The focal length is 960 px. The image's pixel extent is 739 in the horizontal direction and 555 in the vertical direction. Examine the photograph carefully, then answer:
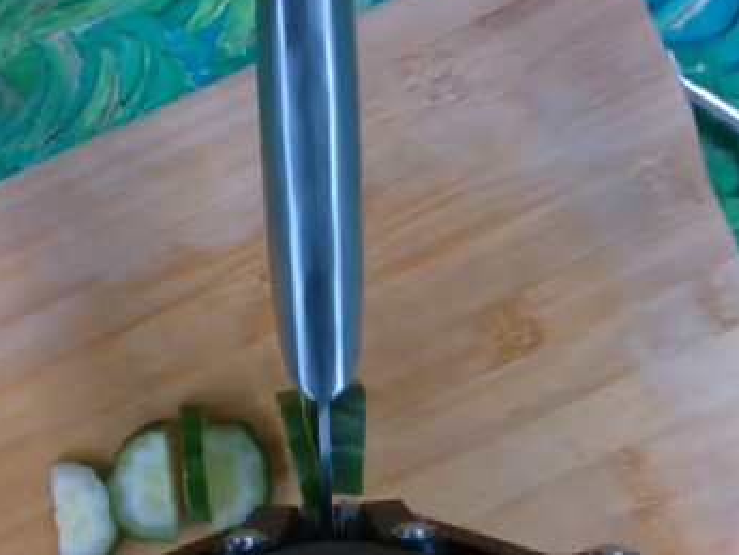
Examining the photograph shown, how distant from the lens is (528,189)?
0.990ft

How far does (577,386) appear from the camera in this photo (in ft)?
1.009

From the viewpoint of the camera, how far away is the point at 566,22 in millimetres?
298

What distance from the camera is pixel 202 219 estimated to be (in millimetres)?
299

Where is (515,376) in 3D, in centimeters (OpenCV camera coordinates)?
(4.6, 3.1, 30.7)

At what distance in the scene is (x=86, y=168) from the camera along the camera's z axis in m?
0.297

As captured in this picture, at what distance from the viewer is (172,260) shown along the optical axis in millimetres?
300

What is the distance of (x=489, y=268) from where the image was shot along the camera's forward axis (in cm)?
30.3

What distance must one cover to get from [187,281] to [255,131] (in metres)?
0.051

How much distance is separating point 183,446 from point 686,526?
161mm

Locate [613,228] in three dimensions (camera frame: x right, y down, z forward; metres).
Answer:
(0.076, -0.015, 0.303)

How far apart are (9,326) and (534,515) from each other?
0.176 metres

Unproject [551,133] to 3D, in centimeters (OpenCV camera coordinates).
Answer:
(5.6, -4.4, 30.0)

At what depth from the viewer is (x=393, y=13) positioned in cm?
29.7

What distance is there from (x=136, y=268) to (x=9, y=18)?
0.090 m

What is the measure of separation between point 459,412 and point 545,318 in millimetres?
40

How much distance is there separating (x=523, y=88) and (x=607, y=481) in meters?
0.126

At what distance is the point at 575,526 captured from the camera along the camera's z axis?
12.28 inches
